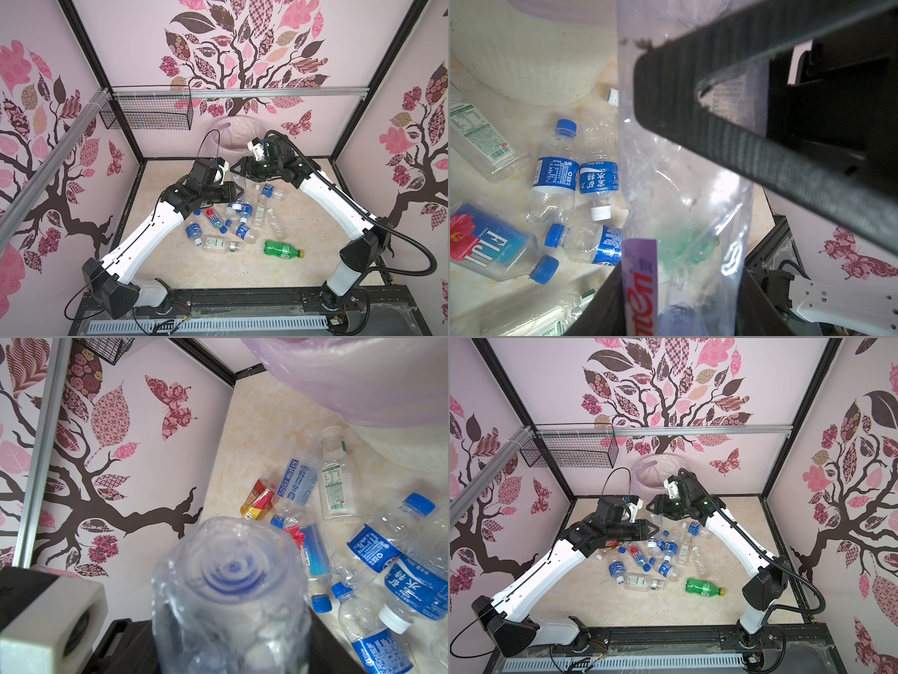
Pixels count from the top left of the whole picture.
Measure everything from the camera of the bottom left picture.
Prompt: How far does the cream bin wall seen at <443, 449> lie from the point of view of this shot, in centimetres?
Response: Around 18.0 centimetres

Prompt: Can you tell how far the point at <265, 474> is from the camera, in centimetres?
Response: Around 50.0 centimetres

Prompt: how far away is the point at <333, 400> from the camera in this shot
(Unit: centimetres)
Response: Around 14.1 centimetres

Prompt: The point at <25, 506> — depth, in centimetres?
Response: Around 46.6 centimetres

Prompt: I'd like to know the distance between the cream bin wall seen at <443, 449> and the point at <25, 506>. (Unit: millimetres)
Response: Around 734 millimetres

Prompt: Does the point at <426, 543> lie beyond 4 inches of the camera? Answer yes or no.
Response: Yes

